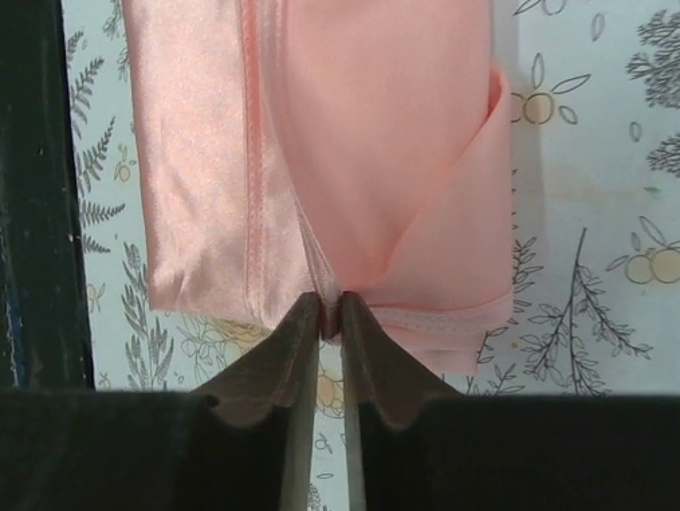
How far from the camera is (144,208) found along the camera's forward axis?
9.53 inches

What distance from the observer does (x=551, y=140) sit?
6.49 inches

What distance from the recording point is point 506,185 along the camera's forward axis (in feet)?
0.548

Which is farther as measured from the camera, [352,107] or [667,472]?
[352,107]

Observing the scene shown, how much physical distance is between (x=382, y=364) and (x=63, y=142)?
10.07 inches

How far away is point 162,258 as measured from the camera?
239 millimetres

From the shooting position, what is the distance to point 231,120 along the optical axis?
209mm

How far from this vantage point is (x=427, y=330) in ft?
0.567

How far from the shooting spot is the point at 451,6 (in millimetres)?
163

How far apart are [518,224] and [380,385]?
0.358 feet

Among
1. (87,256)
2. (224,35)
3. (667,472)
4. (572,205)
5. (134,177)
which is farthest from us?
(87,256)

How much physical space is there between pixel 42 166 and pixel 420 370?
279mm

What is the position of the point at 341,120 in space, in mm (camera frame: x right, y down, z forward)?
(0, -46, 176)

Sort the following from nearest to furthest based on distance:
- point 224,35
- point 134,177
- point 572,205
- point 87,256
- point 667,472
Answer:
point 667,472 → point 572,205 → point 224,35 → point 134,177 → point 87,256

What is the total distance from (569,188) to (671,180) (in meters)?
0.027

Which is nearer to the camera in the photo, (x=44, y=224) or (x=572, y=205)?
(x=572, y=205)

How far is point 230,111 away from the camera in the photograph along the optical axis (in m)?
0.209

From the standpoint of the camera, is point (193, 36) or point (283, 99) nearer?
point (283, 99)

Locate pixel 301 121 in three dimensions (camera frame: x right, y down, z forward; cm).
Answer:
(-1.3, -4.6, 17.8)

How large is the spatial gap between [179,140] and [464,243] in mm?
132

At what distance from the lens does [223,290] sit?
0.225 m

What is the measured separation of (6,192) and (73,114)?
0.082m

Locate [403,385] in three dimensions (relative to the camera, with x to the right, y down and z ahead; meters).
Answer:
(0.010, 0.020, 0.083)
